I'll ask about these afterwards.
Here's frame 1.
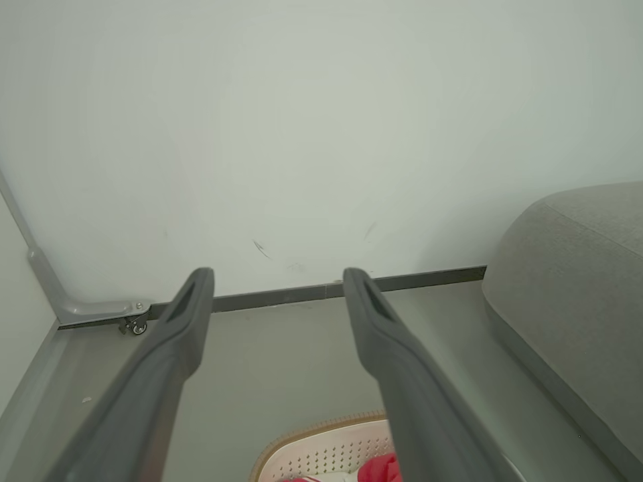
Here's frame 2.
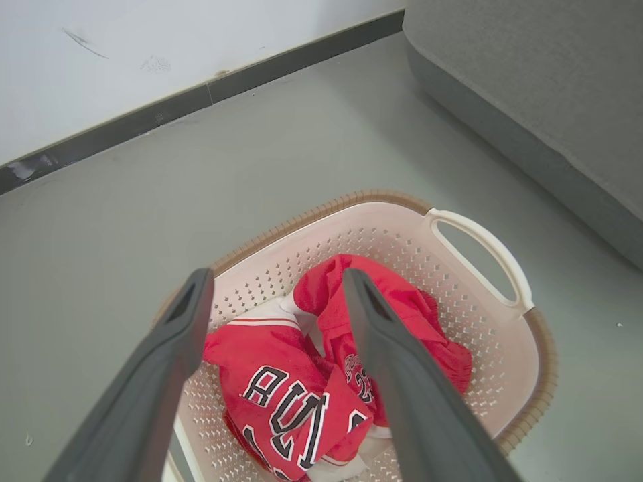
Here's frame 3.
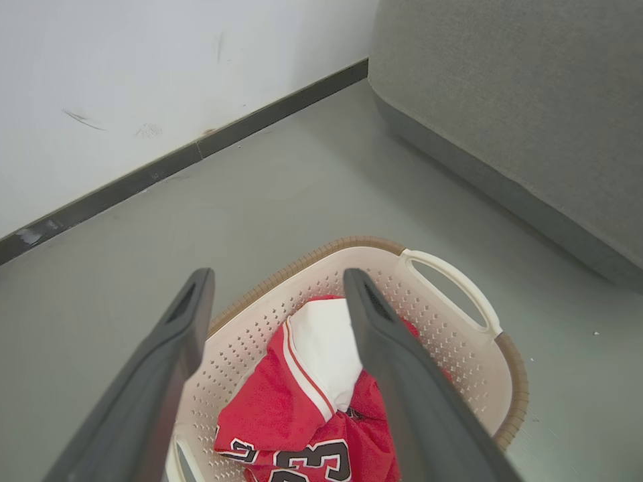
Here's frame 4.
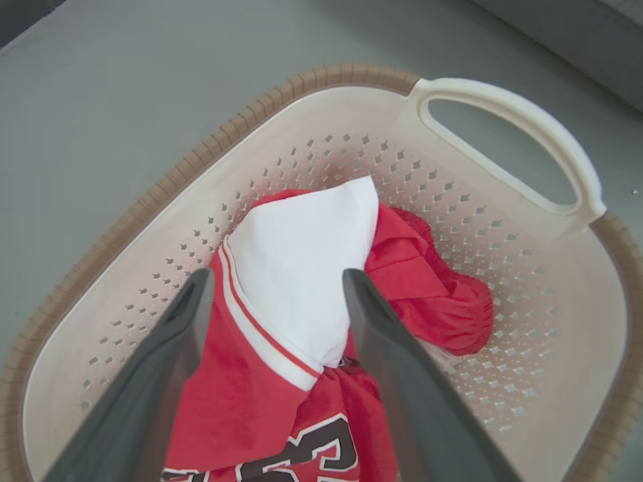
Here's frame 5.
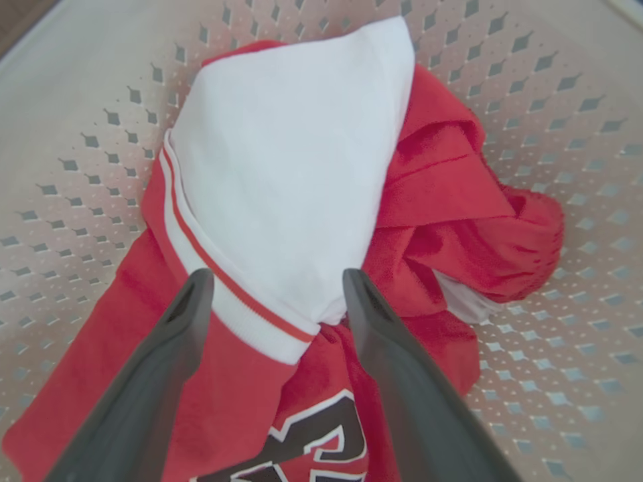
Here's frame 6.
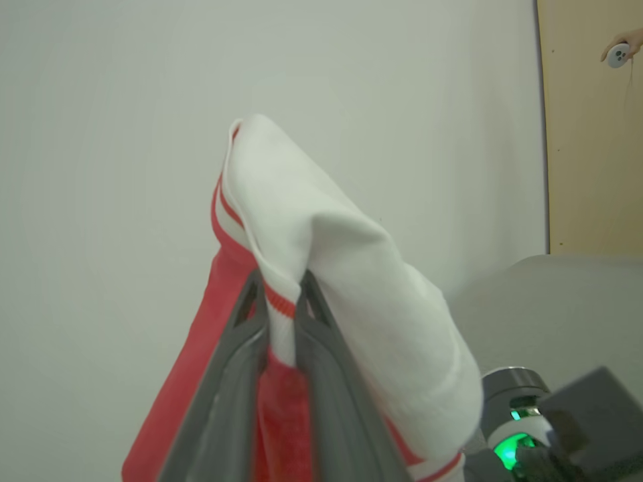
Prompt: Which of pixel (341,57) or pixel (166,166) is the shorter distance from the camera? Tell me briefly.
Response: Looks like pixel (166,166).

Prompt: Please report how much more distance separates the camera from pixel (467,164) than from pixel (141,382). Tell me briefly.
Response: by 65.0 cm

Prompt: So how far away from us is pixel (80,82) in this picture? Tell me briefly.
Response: About 53.3 cm from the camera.

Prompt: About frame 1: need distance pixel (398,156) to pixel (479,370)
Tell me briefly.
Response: 49.1 cm or so.

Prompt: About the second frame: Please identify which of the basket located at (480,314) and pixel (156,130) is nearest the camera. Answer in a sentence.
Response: The basket located at (480,314) is closer.

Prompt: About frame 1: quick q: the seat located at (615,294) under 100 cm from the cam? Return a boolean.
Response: True

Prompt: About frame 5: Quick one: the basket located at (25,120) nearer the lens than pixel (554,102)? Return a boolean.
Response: True

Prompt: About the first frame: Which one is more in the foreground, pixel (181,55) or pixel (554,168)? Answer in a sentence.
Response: Pixel (181,55) is nearer.

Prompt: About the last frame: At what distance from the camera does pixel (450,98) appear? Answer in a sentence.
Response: The camera is 118.1 cm from pixel (450,98).

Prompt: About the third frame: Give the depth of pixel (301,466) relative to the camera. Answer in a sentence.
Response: The camera is 31.0 cm from pixel (301,466).

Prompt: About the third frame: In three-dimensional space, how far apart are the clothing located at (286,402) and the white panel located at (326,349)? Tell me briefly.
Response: Looks like 6.8 cm.

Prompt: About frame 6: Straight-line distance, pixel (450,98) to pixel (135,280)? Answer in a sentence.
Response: I get 114.5 cm.

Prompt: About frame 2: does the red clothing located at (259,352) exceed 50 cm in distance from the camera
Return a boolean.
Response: False

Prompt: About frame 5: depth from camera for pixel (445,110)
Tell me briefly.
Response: About 13.5 cm from the camera.

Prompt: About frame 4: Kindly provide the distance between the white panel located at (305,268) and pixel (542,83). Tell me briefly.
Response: Best guess: 41.6 cm.

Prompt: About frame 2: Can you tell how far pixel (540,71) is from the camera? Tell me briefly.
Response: About 39.8 cm from the camera.

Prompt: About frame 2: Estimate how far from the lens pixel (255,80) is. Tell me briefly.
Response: Approximately 66.9 cm.

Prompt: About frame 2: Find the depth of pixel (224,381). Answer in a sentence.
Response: Pixel (224,381) sits about 29.2 cm away.

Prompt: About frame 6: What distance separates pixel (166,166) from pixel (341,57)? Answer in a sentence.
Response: I'd say 55.2 cm.

